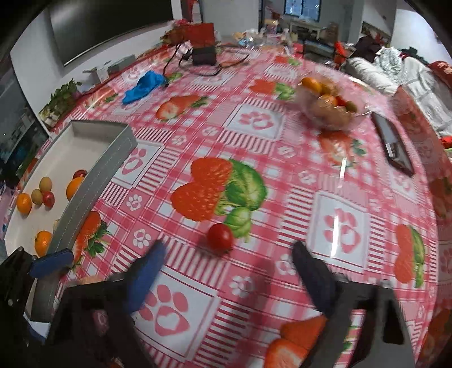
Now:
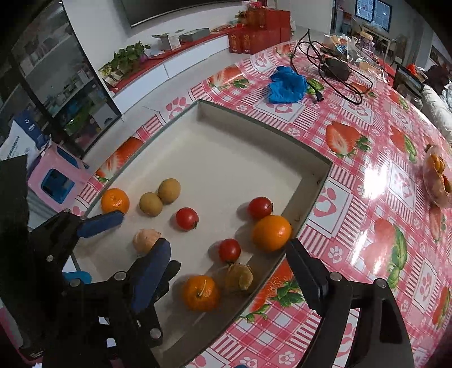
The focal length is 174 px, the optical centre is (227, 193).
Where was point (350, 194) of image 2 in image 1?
[161, 146]
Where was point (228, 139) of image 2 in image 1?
[85, 142]
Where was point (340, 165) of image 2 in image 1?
[161, 128]
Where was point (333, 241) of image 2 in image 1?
[132, 191]
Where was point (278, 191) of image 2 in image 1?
hidden
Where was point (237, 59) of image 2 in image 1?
hidden
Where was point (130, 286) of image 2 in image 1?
on the gripper
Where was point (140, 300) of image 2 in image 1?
on the gripper
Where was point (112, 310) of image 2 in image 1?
on the gripper
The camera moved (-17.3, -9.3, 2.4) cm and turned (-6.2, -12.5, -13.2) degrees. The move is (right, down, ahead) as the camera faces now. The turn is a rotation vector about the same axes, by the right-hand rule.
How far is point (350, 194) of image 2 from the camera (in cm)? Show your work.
Same point in image 1: (161, 146)
Lens distortion: too large to triangulate
Depth ~ 18.0 cm
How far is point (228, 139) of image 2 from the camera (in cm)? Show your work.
Same point in image 1: (85, 142)
Lens distortion: too large to triangulate
Depth ~ 23.3 cm
